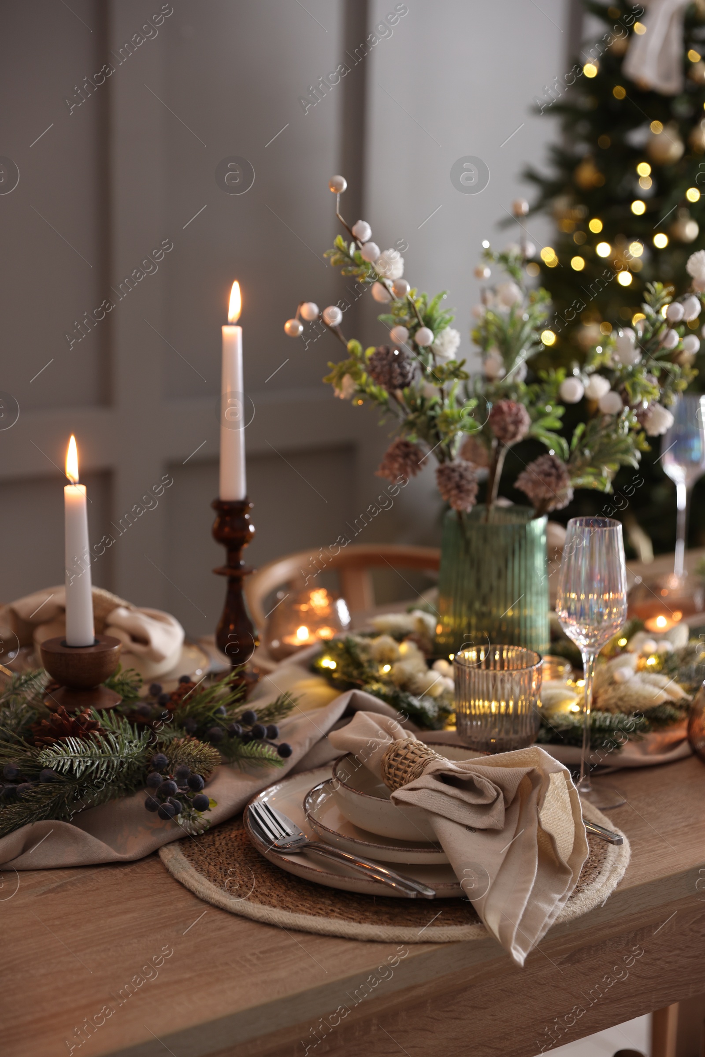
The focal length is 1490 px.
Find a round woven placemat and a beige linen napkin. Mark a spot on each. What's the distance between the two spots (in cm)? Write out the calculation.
Round woven placemat: at (350, 910), depth ≈ 115.7 cm
Beige linen napkin: at (494, 828), depth ≈ 119.1 cm
Gap in the image plane ≈ 12.8 cm
Depth gap = 119.1 − 115.7 = 3.4 cm
Distance = √(gap in the image plane² + depth gap²) = √(12.8² + 3.4²) = 13.2 cm
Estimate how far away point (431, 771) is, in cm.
121.3
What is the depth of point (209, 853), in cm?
124.7
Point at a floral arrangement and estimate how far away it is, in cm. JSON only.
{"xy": [503, 376], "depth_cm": 164.7}
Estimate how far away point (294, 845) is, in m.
1.206
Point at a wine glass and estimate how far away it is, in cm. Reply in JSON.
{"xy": [592, 614], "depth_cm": 133.8}
